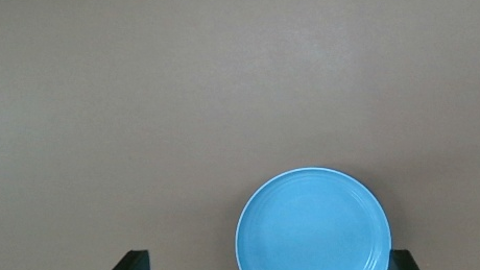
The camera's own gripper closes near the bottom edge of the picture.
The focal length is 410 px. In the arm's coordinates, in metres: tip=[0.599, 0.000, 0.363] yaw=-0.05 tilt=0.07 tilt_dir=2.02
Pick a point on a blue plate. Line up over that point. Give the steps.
Blue plate: pixel (312, 237)
Spot straight below the gripper: (299, 145)
Gap right in the picture ≈ 0.015 m
Gap up in the picture ≈ -0.119 m
Picture right, in the arm's axes = (cos(yaw), sin(yaw)) = (cos(-0.05), sin(-0.05)) = (0.999, -0.050)
Picture up, in the arm's axes = (-sin(yaw), cos(yaw)) = (0.050, 0.999)
Move = gap right × picture right + gap up × picture up = 0.015 × (0.999, -0.050) + (-0.119) × (0.050, 0.999) = (0.009, -0.120) m
New position = tip + move = (0.599, 0.000) + (0.009, -0.120) = (0.608, -0.120) m
Length of the move = √(0.009² + (-0.120)²) = 0.120 m
Lined up before the move (within 0.02 m)? 0.120 ≥ 0.02, so no
